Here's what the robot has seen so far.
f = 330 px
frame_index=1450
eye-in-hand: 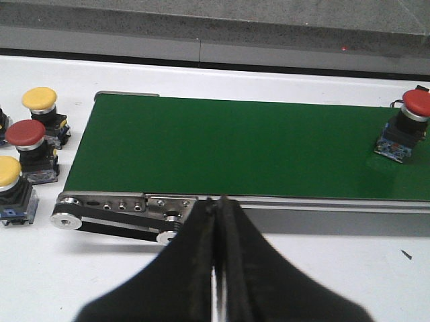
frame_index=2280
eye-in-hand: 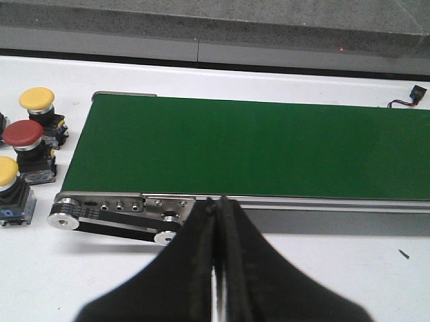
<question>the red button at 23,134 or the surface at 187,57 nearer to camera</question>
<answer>the red button at 23,134</answer>
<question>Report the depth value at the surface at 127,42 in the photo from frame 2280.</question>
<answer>about 55.9 centimetres</answer>
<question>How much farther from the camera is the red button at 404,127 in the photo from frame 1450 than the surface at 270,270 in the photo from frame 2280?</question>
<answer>28.3 centimetres</answer>
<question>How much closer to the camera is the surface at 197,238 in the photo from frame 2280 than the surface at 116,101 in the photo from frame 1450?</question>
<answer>32.1 centimetres</answer>
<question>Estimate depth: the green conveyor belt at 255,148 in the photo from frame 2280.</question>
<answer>about 37.3 centimetres</answer>
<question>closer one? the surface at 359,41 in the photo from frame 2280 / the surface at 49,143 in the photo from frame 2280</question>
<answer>the surface at 49,143 in the photo from frame 2280</answer>
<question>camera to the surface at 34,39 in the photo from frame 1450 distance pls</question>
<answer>about 55.5 centimetres</answer>
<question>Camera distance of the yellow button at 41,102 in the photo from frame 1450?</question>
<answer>about 38.7 centimetres</answer>
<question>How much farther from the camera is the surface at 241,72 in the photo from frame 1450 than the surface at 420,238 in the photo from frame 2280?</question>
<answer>20.3 centimetres</answer>
